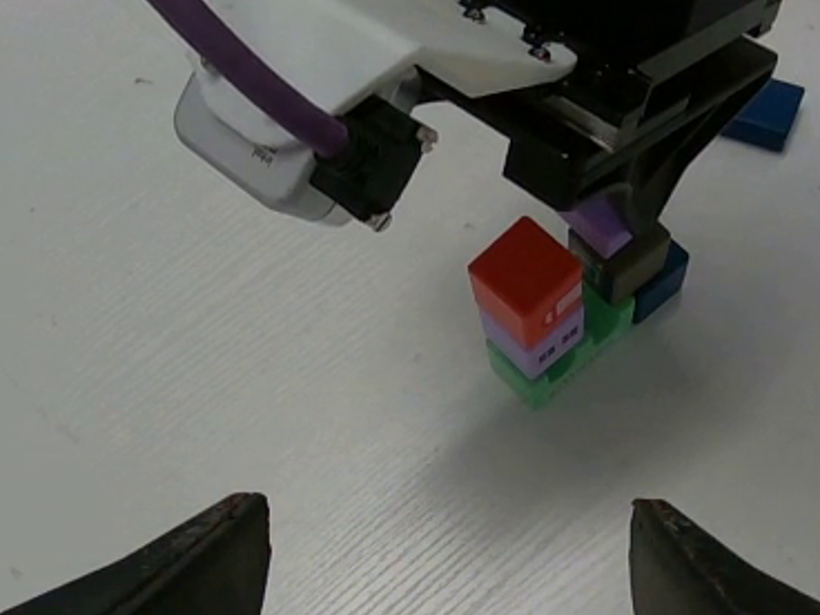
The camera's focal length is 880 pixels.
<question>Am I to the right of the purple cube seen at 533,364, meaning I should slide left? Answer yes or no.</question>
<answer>no</answer>
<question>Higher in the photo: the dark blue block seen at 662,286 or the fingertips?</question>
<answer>the dark blue block seen at 662,286</answer>
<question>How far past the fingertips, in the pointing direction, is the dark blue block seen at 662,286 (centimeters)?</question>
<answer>20 centimeters</answer>
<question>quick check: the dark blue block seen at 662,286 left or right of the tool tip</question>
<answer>right</answer>
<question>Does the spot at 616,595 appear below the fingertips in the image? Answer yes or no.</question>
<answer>yes</answer>
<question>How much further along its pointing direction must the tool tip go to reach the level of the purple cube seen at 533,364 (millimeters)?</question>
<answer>149 millimeters</answer>
